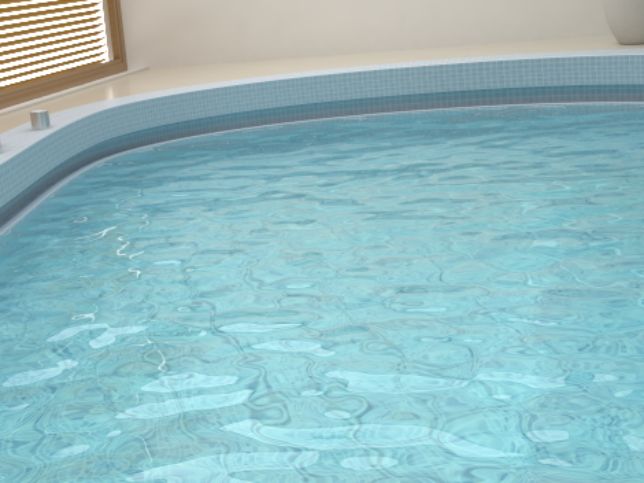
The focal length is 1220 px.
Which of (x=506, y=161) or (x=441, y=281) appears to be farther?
(x=506, y=161)

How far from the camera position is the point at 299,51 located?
11638 mm

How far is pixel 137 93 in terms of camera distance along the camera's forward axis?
379 inches

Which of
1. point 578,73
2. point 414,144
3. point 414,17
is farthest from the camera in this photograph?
point 414,17

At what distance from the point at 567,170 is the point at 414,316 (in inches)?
100

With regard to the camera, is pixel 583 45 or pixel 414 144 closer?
pixel 414 144

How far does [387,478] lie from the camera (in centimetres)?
287

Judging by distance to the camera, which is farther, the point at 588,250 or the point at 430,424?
the point at 588,250

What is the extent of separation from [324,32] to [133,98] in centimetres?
342

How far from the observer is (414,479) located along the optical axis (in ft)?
9.36

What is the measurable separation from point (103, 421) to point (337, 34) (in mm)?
8578

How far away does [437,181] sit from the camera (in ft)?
20.9

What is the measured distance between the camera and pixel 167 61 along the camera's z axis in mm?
11928

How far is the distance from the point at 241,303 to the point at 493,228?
136 centimetres

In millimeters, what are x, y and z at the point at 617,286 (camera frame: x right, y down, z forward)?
(1004, 152, 4279)

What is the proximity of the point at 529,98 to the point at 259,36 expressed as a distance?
3.52 metres

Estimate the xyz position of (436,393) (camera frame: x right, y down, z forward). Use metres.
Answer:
(0.31, 0.42, 3.39)

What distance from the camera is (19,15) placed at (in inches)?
404

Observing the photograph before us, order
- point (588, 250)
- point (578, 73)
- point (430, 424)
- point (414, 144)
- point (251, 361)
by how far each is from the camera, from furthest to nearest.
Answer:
point (578, 73), point (414, 144), point (588, 250), point (251, 361), point (430, 424)

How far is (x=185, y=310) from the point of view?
4.36 metres

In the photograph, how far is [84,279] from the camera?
492 centimetres

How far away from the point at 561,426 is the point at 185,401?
1.04 meters

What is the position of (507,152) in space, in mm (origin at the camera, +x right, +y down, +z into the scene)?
(1049, -503, 7050)
